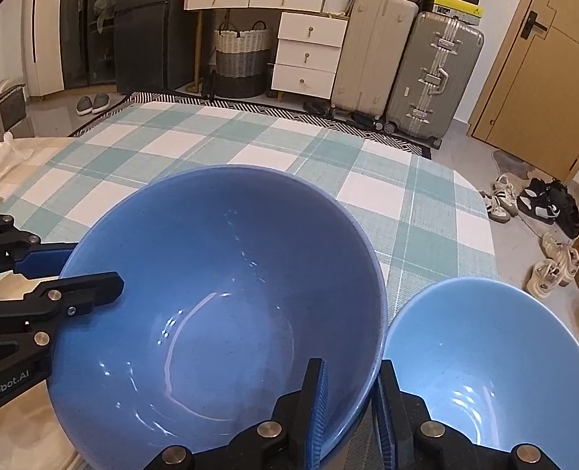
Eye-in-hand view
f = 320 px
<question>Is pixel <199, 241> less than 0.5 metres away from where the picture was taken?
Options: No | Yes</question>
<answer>Yes</answer>
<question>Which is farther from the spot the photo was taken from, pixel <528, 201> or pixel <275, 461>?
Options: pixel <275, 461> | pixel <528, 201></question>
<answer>pixel <528, 201></answer>
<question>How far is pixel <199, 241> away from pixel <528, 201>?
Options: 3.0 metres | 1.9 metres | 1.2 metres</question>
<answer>1.9 metres</answer>
